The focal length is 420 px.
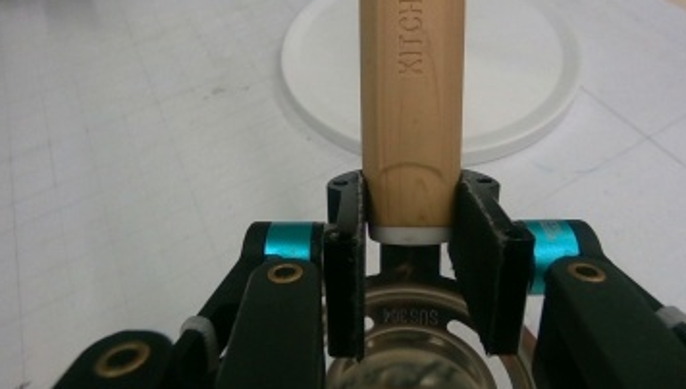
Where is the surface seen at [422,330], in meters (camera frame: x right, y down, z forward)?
(0.018, 0.031, 0.094)

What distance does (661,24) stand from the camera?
0.972 feet

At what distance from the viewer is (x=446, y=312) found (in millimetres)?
94

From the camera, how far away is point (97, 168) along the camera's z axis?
0.265 m

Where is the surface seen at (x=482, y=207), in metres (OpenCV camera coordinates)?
(0.028, 0.003, 0.083)

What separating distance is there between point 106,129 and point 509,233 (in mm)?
285

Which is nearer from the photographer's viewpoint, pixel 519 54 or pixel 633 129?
pixel 633 129

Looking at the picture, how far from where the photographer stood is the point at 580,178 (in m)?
0.226

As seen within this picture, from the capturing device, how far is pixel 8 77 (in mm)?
327

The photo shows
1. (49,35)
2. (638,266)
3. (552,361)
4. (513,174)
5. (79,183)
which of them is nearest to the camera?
(552,361)

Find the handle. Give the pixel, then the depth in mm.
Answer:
(411, 85), 94 mm

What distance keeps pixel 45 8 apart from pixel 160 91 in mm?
181

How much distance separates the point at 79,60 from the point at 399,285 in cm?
34.3

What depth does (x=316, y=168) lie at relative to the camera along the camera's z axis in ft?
0.810

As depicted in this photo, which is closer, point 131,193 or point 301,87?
point 131,193

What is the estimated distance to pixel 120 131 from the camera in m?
0.281

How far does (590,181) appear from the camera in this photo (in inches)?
8.82

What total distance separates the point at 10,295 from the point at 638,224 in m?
0.322

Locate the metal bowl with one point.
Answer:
[411,372]
